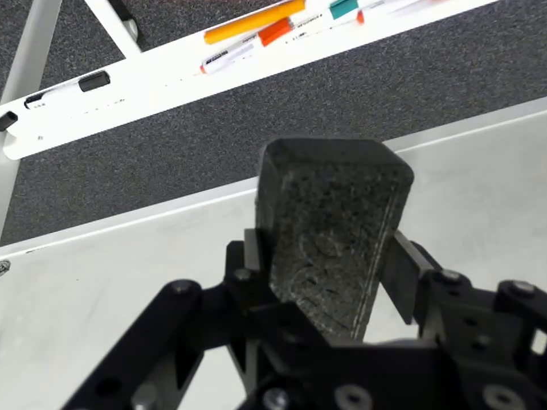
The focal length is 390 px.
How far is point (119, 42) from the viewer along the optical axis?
124.9 cm

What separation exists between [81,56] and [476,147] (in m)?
1.400

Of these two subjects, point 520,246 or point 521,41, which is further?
point 521,41

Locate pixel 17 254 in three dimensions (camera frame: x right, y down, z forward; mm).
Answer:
(-336, 66, 488)

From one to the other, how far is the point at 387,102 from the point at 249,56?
4.647 ft

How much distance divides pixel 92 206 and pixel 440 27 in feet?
6.279

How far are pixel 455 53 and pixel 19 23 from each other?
1.631m

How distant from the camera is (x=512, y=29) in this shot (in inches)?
62.83

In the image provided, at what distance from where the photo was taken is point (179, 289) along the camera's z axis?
0.386 feet

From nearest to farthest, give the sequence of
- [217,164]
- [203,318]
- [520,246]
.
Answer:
[203,318]
[520,246]
[217,164]

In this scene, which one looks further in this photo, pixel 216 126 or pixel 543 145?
pixel 216 126

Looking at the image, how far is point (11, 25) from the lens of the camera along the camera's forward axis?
1228mm

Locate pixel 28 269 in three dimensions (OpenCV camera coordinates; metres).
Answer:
(-0.310, 0.082, 0.472)

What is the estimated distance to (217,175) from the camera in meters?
2.093

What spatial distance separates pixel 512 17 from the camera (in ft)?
5.078

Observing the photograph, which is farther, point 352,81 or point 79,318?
point 352,81

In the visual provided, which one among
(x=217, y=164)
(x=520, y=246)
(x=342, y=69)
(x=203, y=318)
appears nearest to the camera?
(x=203, y=318)

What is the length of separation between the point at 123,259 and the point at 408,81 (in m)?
1.611

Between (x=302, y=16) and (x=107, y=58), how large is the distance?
3.690ft

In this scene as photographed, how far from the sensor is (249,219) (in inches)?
16.99

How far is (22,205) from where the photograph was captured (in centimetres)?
206.3

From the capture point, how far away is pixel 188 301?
11.3cm

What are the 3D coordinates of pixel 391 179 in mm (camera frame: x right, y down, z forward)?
(42, -9, 142)
